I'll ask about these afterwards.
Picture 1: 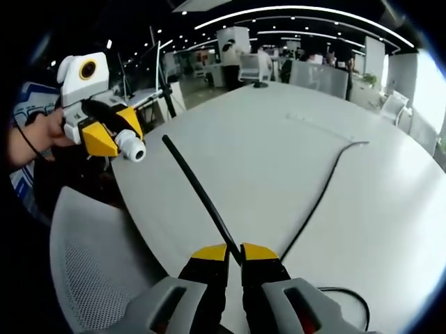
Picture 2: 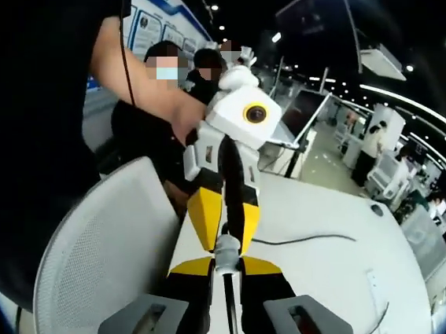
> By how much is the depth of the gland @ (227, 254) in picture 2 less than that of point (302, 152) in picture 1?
25.2 centimetres
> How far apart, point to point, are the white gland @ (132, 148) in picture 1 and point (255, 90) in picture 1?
about 89.0 centimetres
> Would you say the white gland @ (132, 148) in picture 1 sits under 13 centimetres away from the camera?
yep
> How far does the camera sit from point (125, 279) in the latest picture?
about 21.5 centimetres
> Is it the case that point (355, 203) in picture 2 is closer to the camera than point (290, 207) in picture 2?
nope
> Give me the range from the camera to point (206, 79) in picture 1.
about 377.6 centimetres
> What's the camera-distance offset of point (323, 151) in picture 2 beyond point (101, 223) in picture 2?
about 332.8 centimetres
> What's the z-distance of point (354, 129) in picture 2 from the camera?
about 357.3 centimetres
